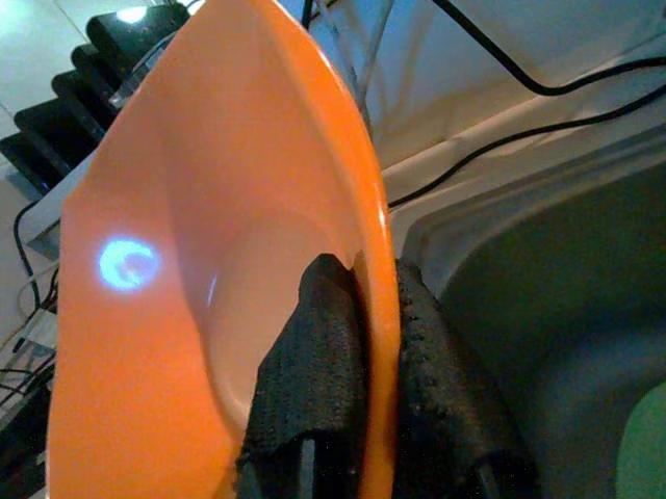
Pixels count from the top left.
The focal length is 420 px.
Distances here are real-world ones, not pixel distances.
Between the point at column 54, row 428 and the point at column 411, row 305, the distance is 191 mm.
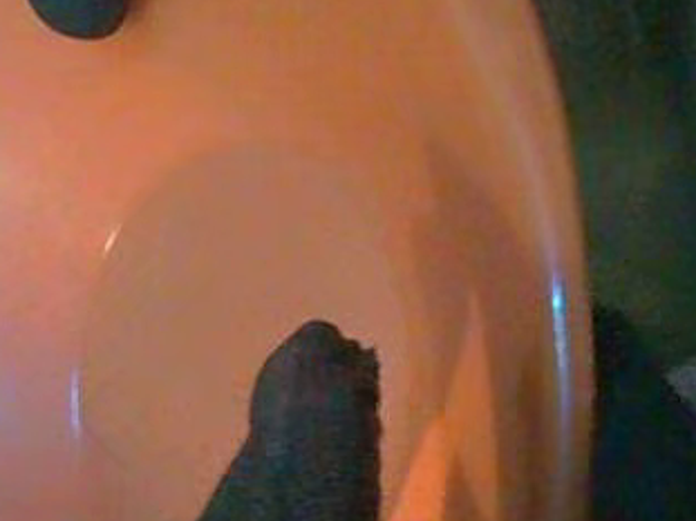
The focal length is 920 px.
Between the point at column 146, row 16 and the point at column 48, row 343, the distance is 84 mm.
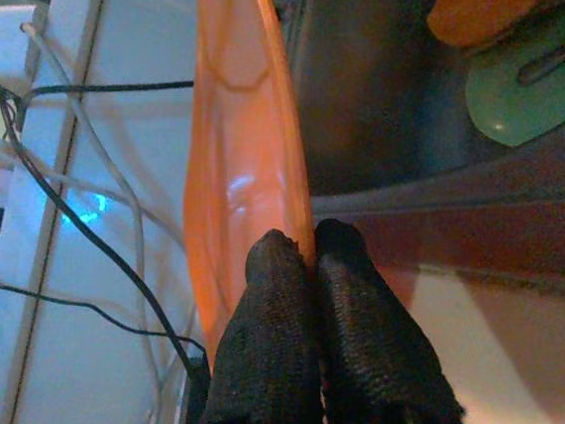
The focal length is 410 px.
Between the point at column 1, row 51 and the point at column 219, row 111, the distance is 303 mm.
